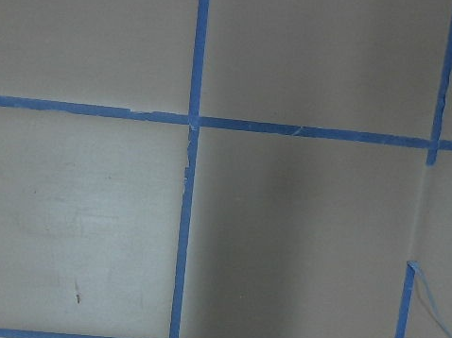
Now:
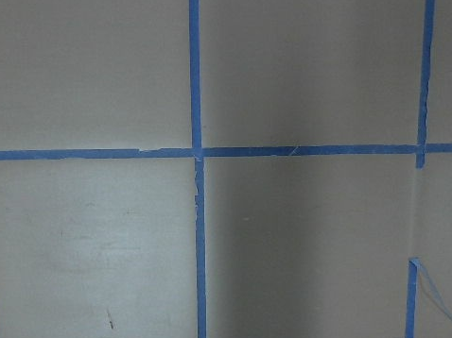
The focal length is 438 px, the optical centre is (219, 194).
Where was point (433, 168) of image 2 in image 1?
[444, 167]
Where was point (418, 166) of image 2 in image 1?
[428, 163]
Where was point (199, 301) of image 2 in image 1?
[176, 283]
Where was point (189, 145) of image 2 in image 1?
[185, 112]
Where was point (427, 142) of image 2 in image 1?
[441, 138]
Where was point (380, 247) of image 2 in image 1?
[378, 246]
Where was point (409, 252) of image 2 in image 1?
[409, 254]
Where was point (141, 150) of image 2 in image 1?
[132, 111]
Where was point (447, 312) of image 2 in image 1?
[441, 324]
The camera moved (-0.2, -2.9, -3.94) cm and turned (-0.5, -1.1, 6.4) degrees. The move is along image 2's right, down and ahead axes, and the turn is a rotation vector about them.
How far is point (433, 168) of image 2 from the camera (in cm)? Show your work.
In image 1: (444, 167)
Lens distortion: small
Without the rotation = (444, 167) rotated by (0.5, 1.1, -6.4) degrees = (450, 137)
Disparity in y = 137 - 168 = -31 px
Pixels from centre = 137 - 194 = -57 px
Depth = (focal length * move down - pixels from centre * move ahead) / disparity = (438 * (-2.9) - (-57) * (-3.94)) / (-31) = (-1270.2 - 224.58) / (-31) = -1494.78 / (-31) = 48.2 cm
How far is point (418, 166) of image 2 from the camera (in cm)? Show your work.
In image 1: (428, 163)
Lens distortion: small
Without the rotation = (428, 163) rotated by (0.5, 1.1, -6.4) degrees = (434, 135)
Disparity in y = 135 - 166 = -31 px
Pixels from centre = 135 - 194 = -59 px
Depth = (focal length * move down - pixels from centre * move ahead) / disparity = (438 * (-2.9) - (-59) * (-3.94)) / (-31) = (-1270.2 - 232.46) / (-31) = -1502.66 / (-31) = 48.5 cm
